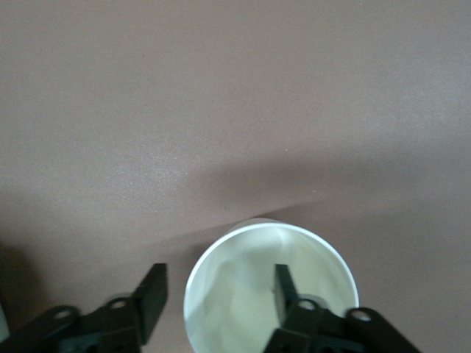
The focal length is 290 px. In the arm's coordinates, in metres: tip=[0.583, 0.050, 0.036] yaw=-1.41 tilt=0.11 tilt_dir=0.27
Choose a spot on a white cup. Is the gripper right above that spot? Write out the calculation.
White cup: at (229, 310)
Spot straight below the gripper: (224, 268)
Offset right in the picture: about 0.004 m
Offset up in the picture: about -0.024 m
Picture right, in the arm's axes = (cos(yaw), sin(yaw)) = (cos(-1.41), sin(-1.41)) = (0.160, -0.987)
Picture up, in the arm's axes = (-sin(yaw), cos(yaw)) = (0.987, 0.160)
Move = offset right * picture right + offset up * picture up = 0.004 * (0.160, -0.987) + (-0.024) * (0.987, 0.160) = (-0.023, -0.008) m
Goal = tip + move = (0.583, 0.050) + (-0.023, -0.008) = (0.560, 0.042) m
Length of the move = sqrt((-0.023)^2 + (-0.008)^2) = 0.024 m
Lined up (within 0.02 m)? 0.024 >= 0.02, so no
